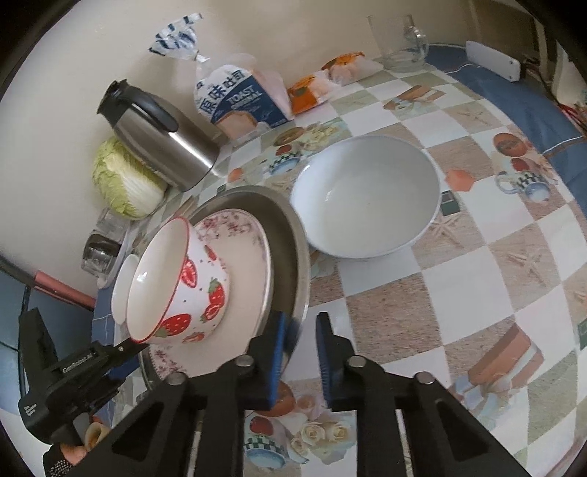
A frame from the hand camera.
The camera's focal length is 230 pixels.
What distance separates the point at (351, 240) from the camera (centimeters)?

18.2 centimeters

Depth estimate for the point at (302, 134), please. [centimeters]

29.7 centimeters

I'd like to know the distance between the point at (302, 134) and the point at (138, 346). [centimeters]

34.5 centimeters

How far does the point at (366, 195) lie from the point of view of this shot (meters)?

0.186 meters

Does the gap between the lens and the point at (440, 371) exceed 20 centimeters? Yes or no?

no

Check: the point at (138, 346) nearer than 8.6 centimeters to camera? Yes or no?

no

